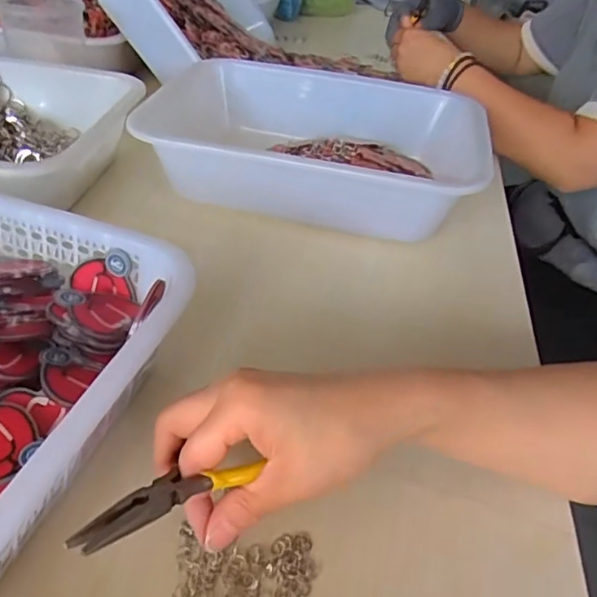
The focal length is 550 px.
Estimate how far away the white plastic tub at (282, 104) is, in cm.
58.1
